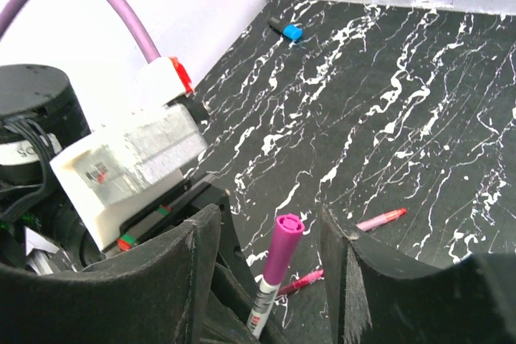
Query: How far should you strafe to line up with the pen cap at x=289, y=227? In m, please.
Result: 0.010 right
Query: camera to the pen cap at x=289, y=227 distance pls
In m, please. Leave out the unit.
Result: 0.135
